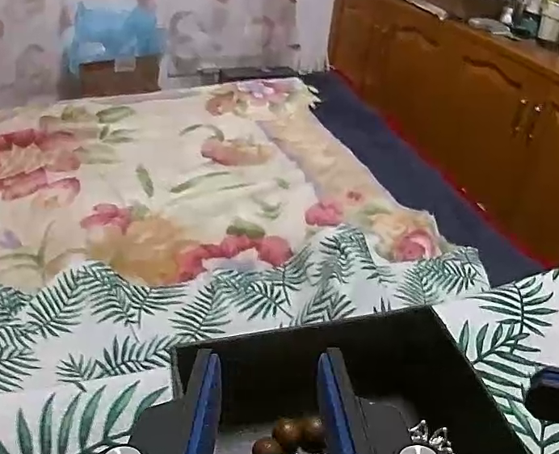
Which is nearer to us in this shot, the spot at (534,335) or the spot at (312,39)? It looks like the spot at (534,335) is nearer.
So how far away from us is the spot at (22,43) in this picture in centimeters? Round it. Depth: 163 cm.
I need the depth offset of the spot at (489,235) relative to the spot at (43,433), please. I need it in centimeters. Round it. 69 cm behind.
farther from camera: the spot at (94,102) or the spot at (346,11)? The spot at (346,11) is more distant.
In three-dimensional space, how far apart are the spot at (94,102) and the spot at (43,433) in centimeters? Round it. 112 cm
